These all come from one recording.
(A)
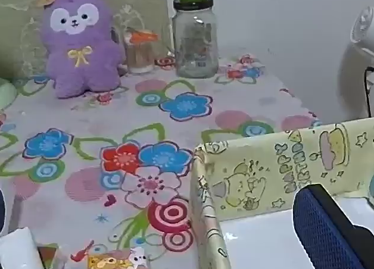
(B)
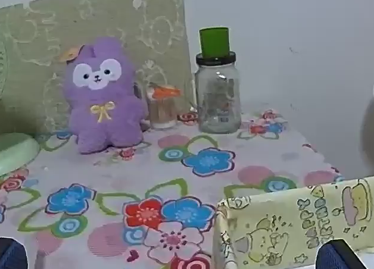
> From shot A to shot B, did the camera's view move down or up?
up
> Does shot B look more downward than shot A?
no
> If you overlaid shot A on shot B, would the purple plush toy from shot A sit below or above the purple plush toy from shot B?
above
